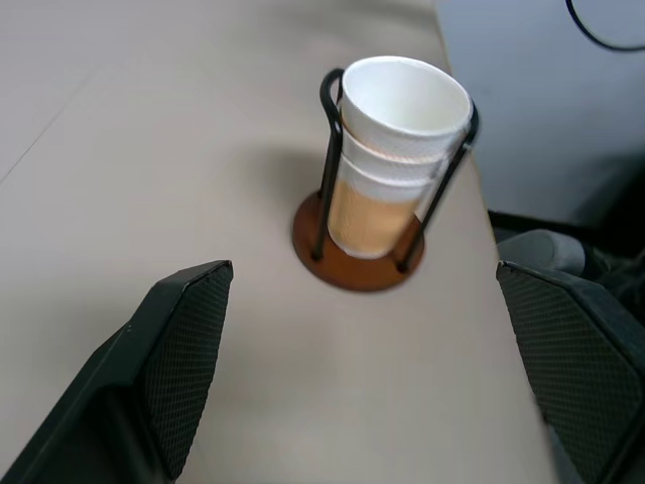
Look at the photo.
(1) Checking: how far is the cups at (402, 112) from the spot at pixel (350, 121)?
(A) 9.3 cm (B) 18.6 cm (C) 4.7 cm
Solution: C
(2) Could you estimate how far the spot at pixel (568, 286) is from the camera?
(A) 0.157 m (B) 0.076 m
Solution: B
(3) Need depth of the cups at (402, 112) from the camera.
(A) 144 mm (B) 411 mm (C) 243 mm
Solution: C
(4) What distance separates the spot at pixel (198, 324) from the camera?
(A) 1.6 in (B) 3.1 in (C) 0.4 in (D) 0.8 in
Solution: B
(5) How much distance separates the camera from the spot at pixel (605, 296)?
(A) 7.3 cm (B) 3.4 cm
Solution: A
